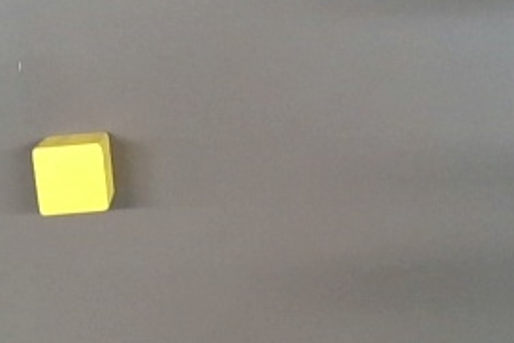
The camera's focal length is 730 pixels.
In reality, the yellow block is 5.3 cm wide.
